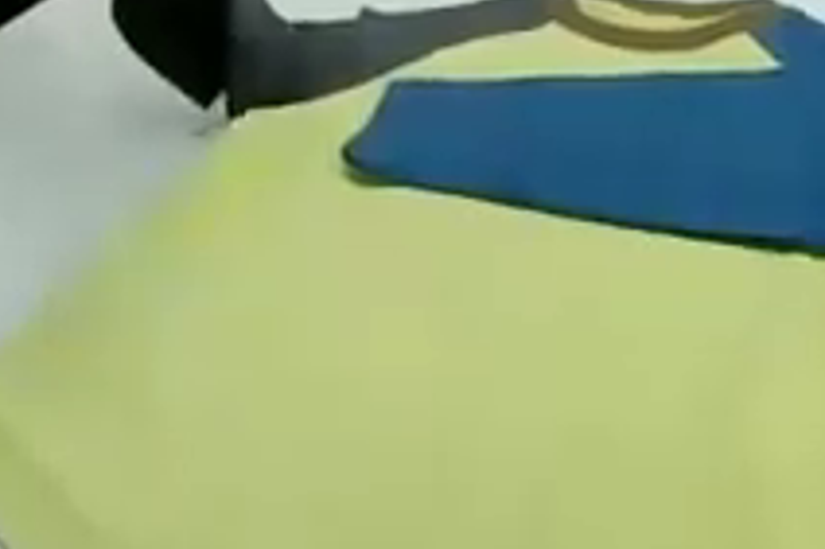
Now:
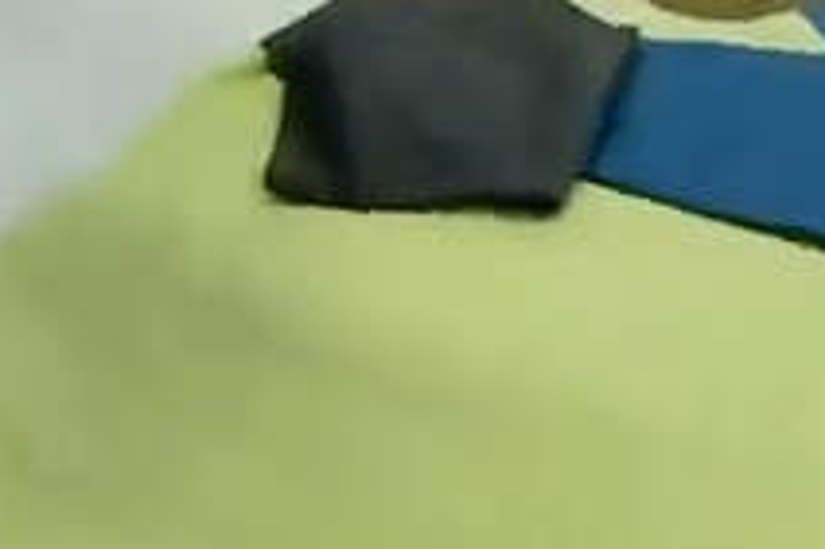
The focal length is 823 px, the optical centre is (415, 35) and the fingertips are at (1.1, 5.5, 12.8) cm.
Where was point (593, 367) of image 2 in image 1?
[559, 376]
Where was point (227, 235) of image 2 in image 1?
[229, 292]
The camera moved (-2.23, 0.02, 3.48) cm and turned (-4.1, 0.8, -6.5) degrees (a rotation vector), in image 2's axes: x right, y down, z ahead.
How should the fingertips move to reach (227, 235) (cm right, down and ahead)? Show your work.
In image 1: (229, 292)
Lens distortion: too large to triangulate
Depth ≈ 30.1 cm
Right of the camera ≈ -7.1 cm
Down from the camera ≈ 7.6 cm
Offset = (right, down, depth) - fingertips = (-7.1, 7.6, 30.1) - (1.1, 5.5, 12.8) = (-8.2, 2.1, 17.3) cm
Is that point where the fingertips would close? no
